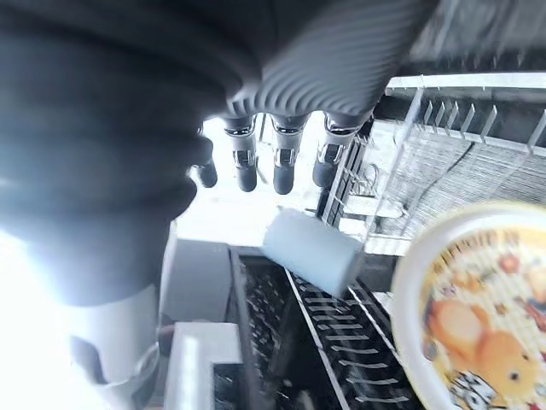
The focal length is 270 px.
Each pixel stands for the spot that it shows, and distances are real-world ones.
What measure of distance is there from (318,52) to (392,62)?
1.9 cm

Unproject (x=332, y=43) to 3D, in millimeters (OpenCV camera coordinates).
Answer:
(16, -40, 61)

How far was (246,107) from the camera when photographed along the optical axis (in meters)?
0.097

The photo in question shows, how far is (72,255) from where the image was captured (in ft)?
0.166

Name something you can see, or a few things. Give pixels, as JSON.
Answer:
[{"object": "plate", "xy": [478, 316]}]

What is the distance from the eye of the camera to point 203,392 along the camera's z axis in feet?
0.299

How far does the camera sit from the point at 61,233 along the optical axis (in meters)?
0.048

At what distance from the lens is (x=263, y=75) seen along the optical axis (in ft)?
0.230

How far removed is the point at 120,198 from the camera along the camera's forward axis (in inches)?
1.94

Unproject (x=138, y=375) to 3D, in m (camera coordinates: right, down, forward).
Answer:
(-0.033, 0.042, 0.073)

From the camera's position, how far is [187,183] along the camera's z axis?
0.062 m

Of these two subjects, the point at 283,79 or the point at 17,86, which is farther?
the point at 283,79

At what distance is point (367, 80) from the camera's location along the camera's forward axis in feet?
0.250

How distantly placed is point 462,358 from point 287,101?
27.1 cm

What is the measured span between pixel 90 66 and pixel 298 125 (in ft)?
0.417

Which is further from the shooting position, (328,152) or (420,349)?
(420,349)

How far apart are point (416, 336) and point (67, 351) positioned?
1.028ft

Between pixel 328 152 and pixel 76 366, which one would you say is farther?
pixel 328 152
